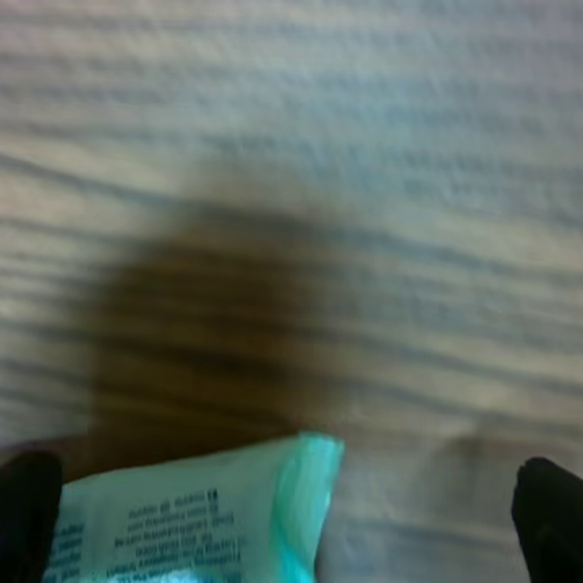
(1) My fingers vs the teal packet located at column 209, row 519: how far apart, left to right?
Solution: left: 1.6 cm
